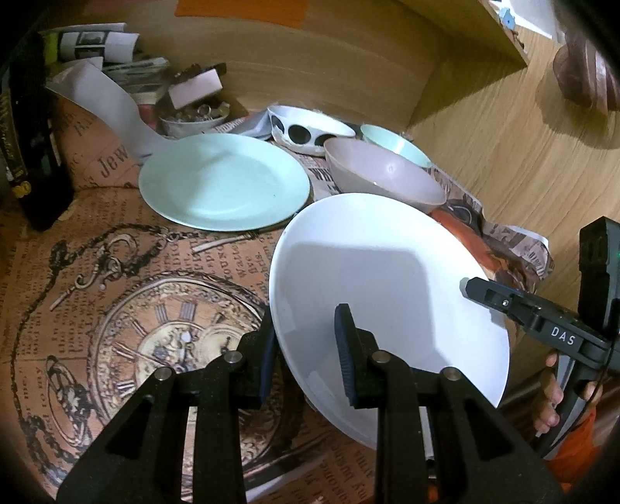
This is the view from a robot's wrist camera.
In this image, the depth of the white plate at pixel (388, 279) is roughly 0.175 metres.
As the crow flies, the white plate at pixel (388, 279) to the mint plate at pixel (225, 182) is 0.188 metres.
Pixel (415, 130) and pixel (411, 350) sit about 0.506 metres from each other.
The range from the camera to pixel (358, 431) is 0.075 metres.
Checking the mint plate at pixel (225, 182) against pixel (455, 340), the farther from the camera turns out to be the mint plate at pixel (225, 182).
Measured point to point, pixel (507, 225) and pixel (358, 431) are 0.412 metres apart.
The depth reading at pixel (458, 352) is 0.144 metres.
